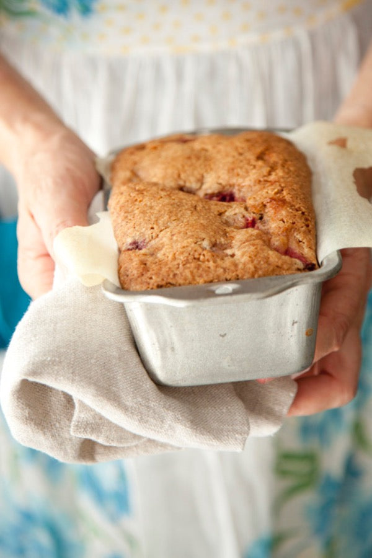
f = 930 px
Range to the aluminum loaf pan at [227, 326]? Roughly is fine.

Close to 0.50m.

